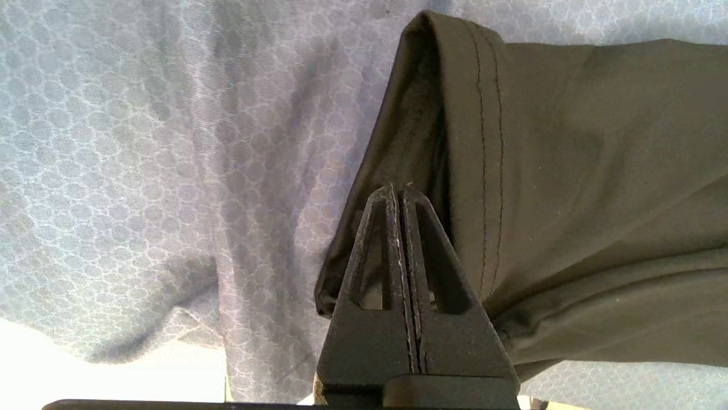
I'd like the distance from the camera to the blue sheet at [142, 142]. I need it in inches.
About 5.3 in.
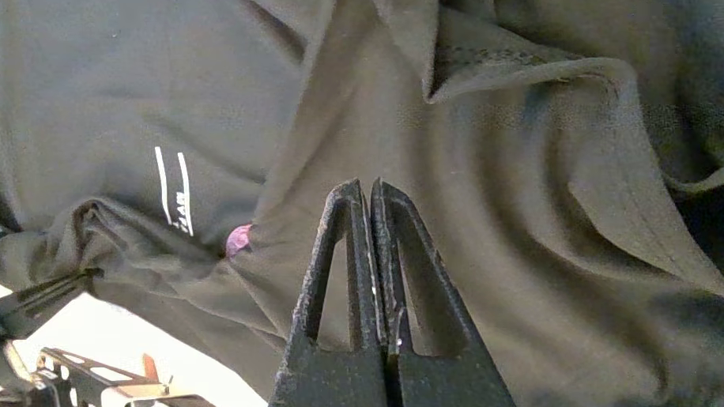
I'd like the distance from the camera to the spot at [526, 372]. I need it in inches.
About 7.2 in.
